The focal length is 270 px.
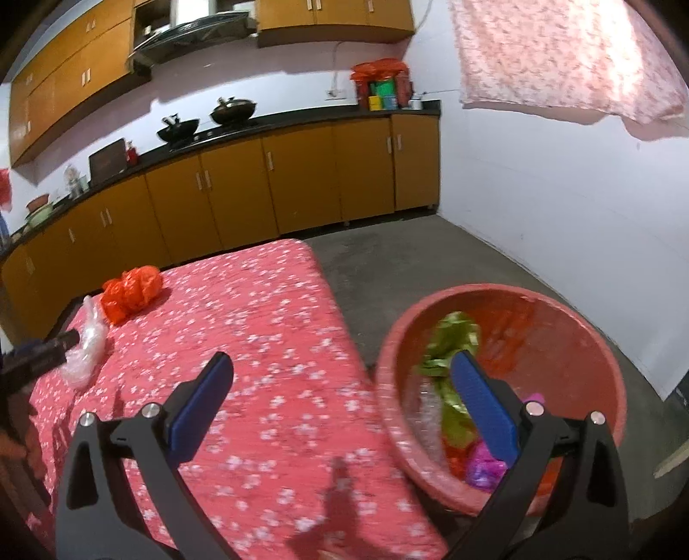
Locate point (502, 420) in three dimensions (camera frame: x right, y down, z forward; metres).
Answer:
(0.050, 0.044, 0.064)

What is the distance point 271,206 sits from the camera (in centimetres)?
152.7

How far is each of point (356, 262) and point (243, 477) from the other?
1.303 meters

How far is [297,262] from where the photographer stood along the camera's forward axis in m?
0.405

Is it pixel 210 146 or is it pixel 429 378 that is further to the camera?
pixel 210 146

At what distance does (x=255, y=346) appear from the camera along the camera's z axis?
26.5cm

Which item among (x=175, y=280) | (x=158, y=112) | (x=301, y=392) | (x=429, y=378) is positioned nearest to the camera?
(x=301, y=392)

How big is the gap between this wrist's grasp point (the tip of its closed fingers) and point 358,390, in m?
0.099

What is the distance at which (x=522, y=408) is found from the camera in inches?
2.46

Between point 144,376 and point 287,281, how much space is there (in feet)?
0.756

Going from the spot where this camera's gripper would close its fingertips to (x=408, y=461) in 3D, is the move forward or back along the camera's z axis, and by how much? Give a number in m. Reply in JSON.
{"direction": "forward", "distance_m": 0.019}

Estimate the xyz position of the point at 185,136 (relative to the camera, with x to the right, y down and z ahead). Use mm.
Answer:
(-1042, -954, 1316)

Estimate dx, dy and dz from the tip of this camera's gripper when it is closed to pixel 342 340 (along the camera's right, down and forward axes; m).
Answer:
(-0.002, 0.024, 0.136)

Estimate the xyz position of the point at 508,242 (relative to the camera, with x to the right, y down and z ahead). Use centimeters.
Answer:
(92.2, -21.7, 126.5)

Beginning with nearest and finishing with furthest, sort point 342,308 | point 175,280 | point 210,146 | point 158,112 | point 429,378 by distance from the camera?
1. point 429,378
2. point 175,280
3. point 342,308
4. point 210,146
5. point 158,112

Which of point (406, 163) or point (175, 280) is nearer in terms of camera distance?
point (175, 280)

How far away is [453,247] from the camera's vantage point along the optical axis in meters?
1.456

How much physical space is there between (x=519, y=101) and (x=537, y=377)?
1249 mm

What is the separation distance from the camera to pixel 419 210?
192.0 centimetres

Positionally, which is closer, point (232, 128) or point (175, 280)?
point (175, 280)

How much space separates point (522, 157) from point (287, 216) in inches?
54.74

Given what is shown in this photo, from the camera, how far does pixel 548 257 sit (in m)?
1.001

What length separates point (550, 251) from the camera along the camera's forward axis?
38.63 inches

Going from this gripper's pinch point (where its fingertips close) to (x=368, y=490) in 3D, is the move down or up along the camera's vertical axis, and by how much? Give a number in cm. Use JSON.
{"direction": "down", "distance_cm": 10.4}

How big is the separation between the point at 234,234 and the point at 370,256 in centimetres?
85.6

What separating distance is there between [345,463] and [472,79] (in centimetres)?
167.8

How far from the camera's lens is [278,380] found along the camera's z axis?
22.5 cm
